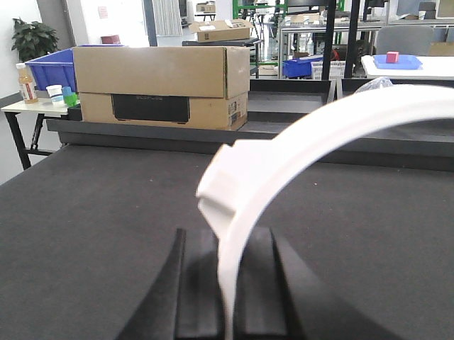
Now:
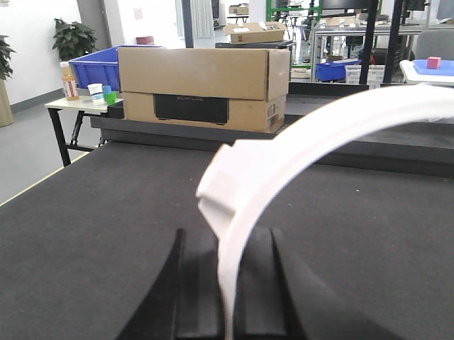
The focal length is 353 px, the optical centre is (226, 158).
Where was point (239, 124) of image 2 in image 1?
[200, 122]
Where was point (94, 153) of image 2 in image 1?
[51, 157]
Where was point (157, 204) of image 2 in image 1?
[115, 207]
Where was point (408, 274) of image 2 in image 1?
[361, 263]
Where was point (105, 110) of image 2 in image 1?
[65, 113]
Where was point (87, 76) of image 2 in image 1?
[46, 78]
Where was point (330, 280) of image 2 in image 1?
hidden
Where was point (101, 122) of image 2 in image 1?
[58, 125]
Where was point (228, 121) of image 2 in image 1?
[189, 120]
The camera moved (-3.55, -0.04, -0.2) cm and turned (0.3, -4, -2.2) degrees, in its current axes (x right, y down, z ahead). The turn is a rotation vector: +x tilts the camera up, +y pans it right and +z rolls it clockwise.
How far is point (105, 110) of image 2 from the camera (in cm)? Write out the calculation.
In image 1: (65, 113)
Lens distortion: small
Without the rotation = (65, 113) rotated by (-0.3, 4, 2.2) degrees = (96, 111)
Disparity in x = 96 − 105 = -9 px, too small to triangulate
Estimated depth ≈ 160.1 cm
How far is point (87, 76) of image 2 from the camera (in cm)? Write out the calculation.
In image 1: (46, 78)
Lens distortion: small
Without the rotation = (46, 78) rotated by (-0.3, 4, 2.2) degrees = (79, 76)
Disparity in x = 79 − 87 = -8 px, too small to triangulate
Estimated depth ≈ 178.3 cm
